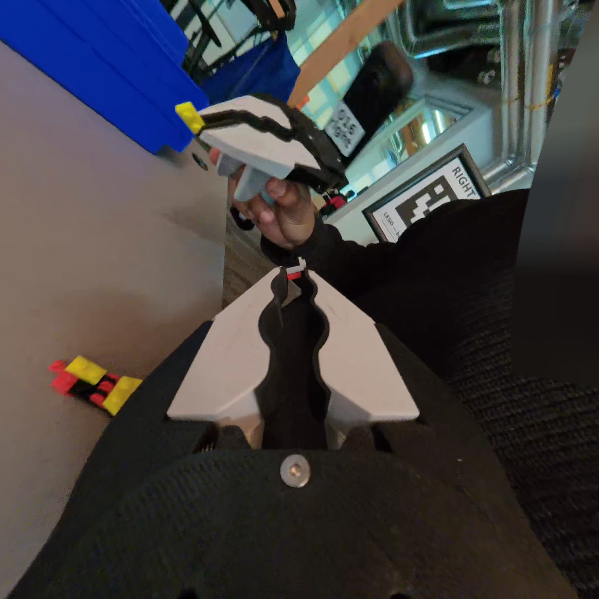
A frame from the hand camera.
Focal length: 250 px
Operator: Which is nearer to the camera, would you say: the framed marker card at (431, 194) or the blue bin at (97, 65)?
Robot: The blue bin
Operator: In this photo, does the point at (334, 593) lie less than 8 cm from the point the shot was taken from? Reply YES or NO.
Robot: YES
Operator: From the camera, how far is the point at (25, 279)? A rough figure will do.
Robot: 14 cm
